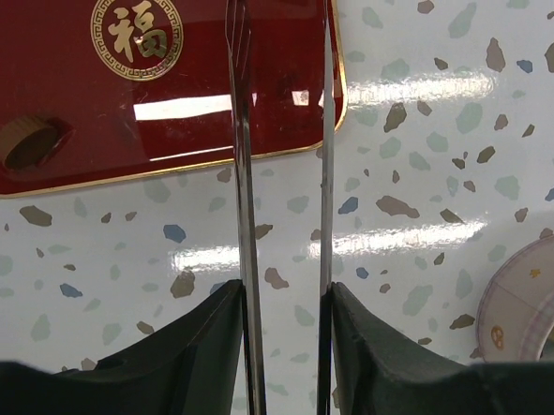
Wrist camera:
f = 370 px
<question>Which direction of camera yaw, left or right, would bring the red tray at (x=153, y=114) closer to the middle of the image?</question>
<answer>left</answer>
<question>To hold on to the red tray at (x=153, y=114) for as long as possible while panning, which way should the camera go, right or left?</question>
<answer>left</answer>
